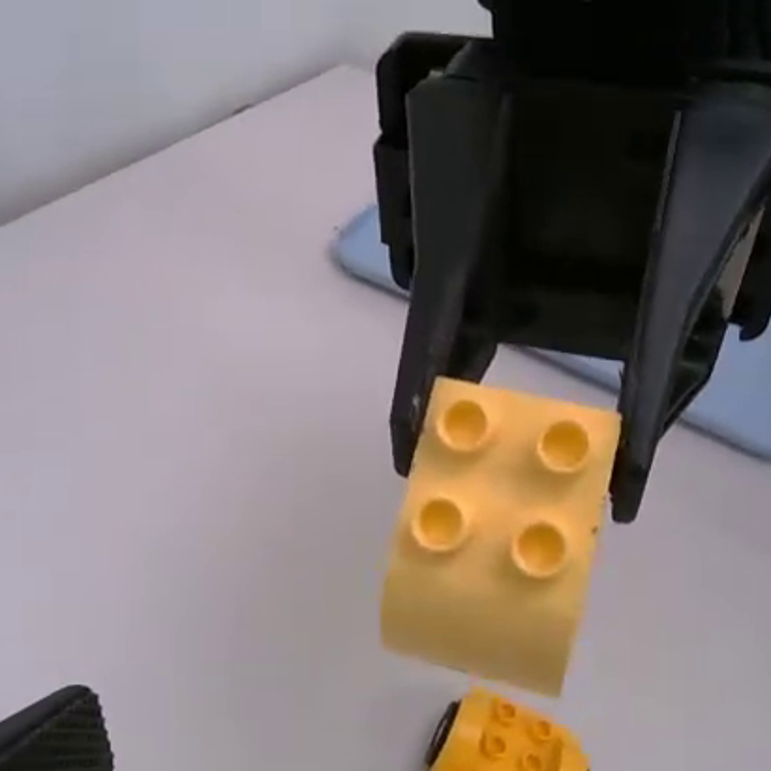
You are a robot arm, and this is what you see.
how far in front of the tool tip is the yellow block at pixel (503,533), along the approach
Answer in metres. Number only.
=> 0.026
